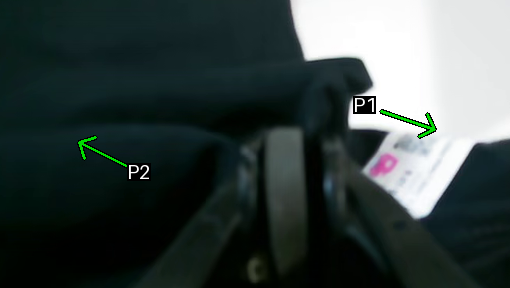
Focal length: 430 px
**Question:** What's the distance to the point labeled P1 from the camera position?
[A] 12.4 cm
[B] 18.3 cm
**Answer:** B

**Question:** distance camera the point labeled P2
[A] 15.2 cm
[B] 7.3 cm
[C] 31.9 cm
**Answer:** A

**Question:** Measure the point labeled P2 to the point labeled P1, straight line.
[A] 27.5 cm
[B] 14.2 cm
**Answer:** B

